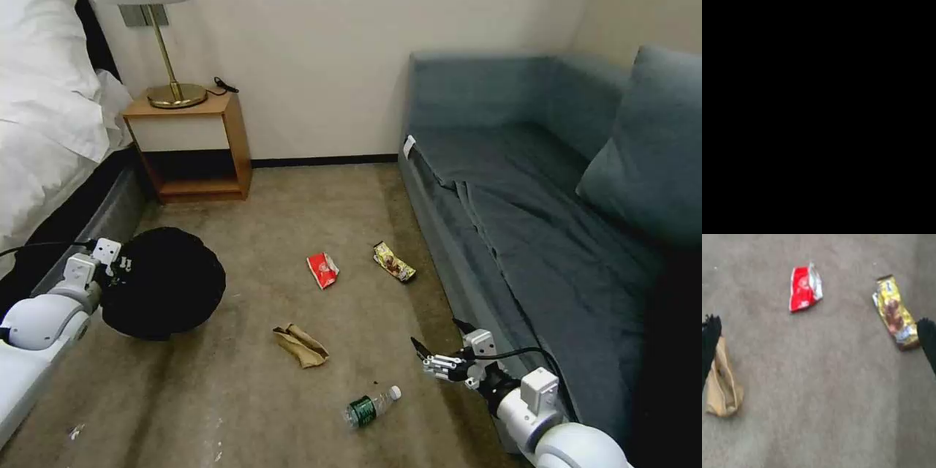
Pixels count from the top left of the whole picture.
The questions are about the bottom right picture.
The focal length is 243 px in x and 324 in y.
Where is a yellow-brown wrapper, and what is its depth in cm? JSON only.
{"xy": [894, 312], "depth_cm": 69.1}
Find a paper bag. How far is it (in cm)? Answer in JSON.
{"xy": [722, 385], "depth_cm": 51.1}
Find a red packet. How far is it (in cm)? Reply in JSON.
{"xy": [805, 288], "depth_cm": 73.4}
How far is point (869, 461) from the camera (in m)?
0.465
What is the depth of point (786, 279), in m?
0.816
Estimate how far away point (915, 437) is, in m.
0.493
